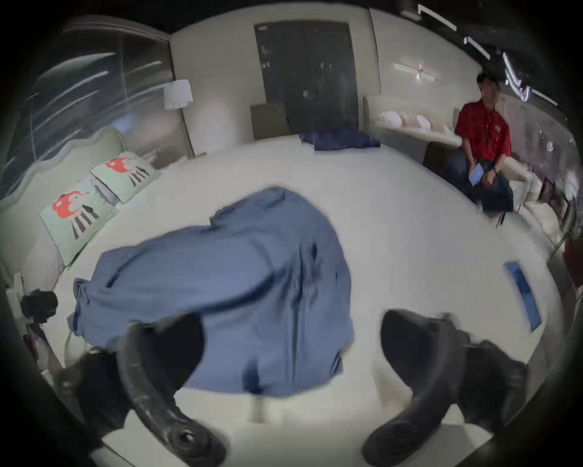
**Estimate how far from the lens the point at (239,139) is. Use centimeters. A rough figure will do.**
234

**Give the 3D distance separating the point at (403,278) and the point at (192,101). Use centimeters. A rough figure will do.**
256

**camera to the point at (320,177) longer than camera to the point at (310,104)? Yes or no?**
no

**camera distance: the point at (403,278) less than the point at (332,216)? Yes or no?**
yes

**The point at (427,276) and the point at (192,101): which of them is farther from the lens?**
point at (192,101)

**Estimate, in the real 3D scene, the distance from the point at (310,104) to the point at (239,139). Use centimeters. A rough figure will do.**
122

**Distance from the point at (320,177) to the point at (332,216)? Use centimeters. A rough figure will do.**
19

